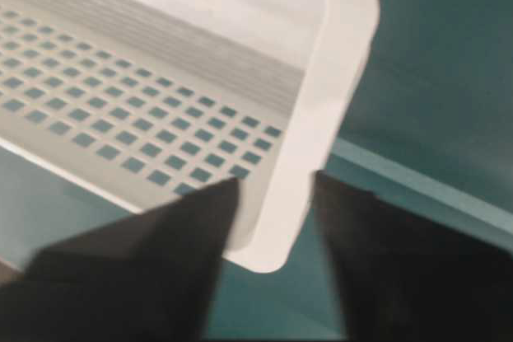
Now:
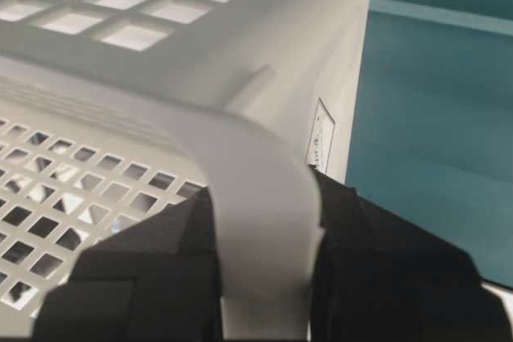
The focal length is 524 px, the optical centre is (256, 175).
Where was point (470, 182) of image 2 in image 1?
[308, 331]
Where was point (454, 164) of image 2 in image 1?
[291, 307]
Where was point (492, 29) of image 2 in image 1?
[349, 158]
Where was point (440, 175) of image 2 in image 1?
[272, 315]
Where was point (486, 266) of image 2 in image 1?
out of view
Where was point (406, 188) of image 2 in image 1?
[232, 320]
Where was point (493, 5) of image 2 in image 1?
[353, 128]
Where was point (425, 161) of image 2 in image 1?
[256, 295]
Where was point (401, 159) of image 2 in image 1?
[227, 287]
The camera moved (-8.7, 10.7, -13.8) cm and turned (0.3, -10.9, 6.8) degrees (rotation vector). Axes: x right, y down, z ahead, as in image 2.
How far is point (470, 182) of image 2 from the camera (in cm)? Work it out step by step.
Same point in image 1: (308, 331)
Lens distortion: small
Corrected for the turn = (308, 331) rotated by (-0.3, 10.9, -6.8) degrees = (431, 327)
Disparity in y = 327 − 182 = 145 px
Pixels from centre = 327 − 175 = 152 px
Depth = (focal length × move down − pixels from centre × move ahead) / disparity = (524 × 10.7 − 152 × (-13.8)) / 145 = (5606.8 − (-2097.6)) / 145 = 7704.4 / 145 = 53.1 cm
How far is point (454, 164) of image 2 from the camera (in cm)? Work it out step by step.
Same point in image 1: (291, 307)
Lens distortion: small
Corrected for the turn = (291, 307) rotated by (-0.3, 10.9, -6.8) degrees = (410, 303)
Disparity in y = 303 − 164 = 139 px
Pixels from centre = 303 − 175 = 128 px
Depth = (focal length × move down − pixels from centre × move ahead) / disparity = (524 × 10.7 − 128 × (-13.8)) / 139 = (5606.8 − (-1766.4)) / 139 = 7373.2 / 139 = 53.0 cm
